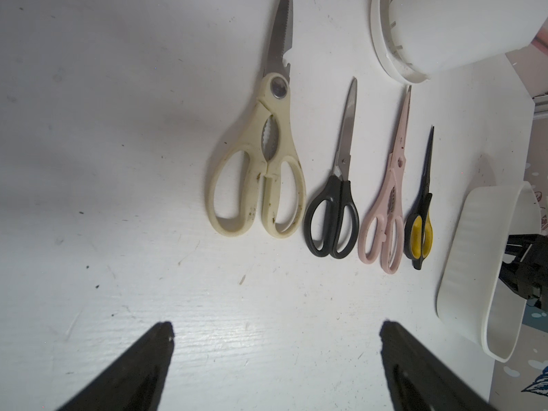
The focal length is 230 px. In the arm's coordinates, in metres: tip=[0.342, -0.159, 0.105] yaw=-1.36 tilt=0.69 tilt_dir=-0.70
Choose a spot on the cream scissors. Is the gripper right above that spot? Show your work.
Cream scissors: at (273, 99)
Where the gripper would land: (211, 265)
Offset right in the picture ~ 0.046 m
Offset up in the picture ~ 0.117 m
Picture right, in the arm's axes = (cos(yaw), sin(yaw)) = (cos(-1.36), sin(-1.36)) = (0.209, -0.978)
Picture up, in the arm's axes = (-sin(yaw), cos(yaw)) = (0.978, 0.209)
Move = offset right * picture right + offset up * picture up = 0.046 * (0.209, -0.978) + 0.117 * (0.978, 0.209) = (0.124, -0.021) m
Target = tip + move = (0.342, -0.159) + (0.124, -0.021) = (0.466, -0.180) m
Distance to move = sqrt(0.124**2 + (-0.021)**2) = 0.126 m
Lined up (within 0.02 m)? 0.126 >= 0.02, so no
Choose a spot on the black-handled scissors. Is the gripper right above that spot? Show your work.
Black-handled scissors: at (335, 192)
Where the gripper would land: (211, 265)
Offset right in the picture ~ 0.117 m
Offset up in the picture ~ 0.049 m
Picture right, in the arm's axes = (cos(yaw), sin(yaw)) = (cos(-1.36), sin(-1.36)) = (0.209, -0.978)
Picture up, in the arm's axes = (-sin(yaw), cos(yaw)) = (0.978, 0.209)
Move = offset right * picture right + offset up * picture up = 0.117 * (0.209, -0.978) + 0.049 * (0.978, 0.209) = (0.072, -0.104) m
Target = tip + move = (0.342, -0.159) + (0.072, -0.104) = (0.414, -0.263) m
Distance to move = sqrt(0.072**2 + (-0.104)**2) = 0.126 m
Lined up (within 0.02 m)? 0.126 >= 0.02, so no
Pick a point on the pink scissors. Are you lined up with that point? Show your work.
Pink scissors: at (385, 212)
Where the gripper would land: (211, 265)
Offset right in the picture ~ 0.199 m
Offset up in the picture ~ 0.025 m
Picture right, in the arm's axes = (cos(yaw), sin(yaw)) = (cos(-1.36), sin(-1.36)) = (0.209, -0.978)
Picture up, in the arm's axes = (-sin(yaw), cos(yaw)) = (0.978, 0.209)
Move = offset right * picture right + offset up * picture up = 0.199 * (0.209, -0.978) + 0.025 * (0.978, 0.209) = (0.066, -0.189) m
Target = tip + move = (0.342, -0.159) + (0.066, -0.189) = (0.408, -0.348) m
Distance to move = sqrt(0.066**2 + (-0.189)**2) = 0.200 m
Lined up (within 0.02 m)? 0.200 >= 0.02, so no
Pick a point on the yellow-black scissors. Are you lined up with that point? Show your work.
Yellow-black scissors: at (417, 224)
Where the gripper would land: (211, 265)
Offset right in the picture ~ 0.263 m
Offset up in the picture ~ 0.006 m
Picture right, in the arm's axes = (cos(yaw), sin(yaw)) = (cos(-1.36), sin(-1.36)) = (0.209, -0.978)
Picture up, in the arm's axes = (-sin(yaw), cos(yaw)) = (0.978, 0.209)
Move = offset right * picture right + offset up * picture up = 0.263 * (0.209, -0.978) + 0.006 * (0.978, 0.209) = (0.061, -0.256) m
Target = tip + move = (0.342, -0.159) + (0.061, -0.256) = (0.403, -0.415) m
Distance to move = sqrt(0.061**2 + (-0.256)**2) = 0.263 m
Lined up (within 0.02 m)? 0.263 >= 0.02, so no
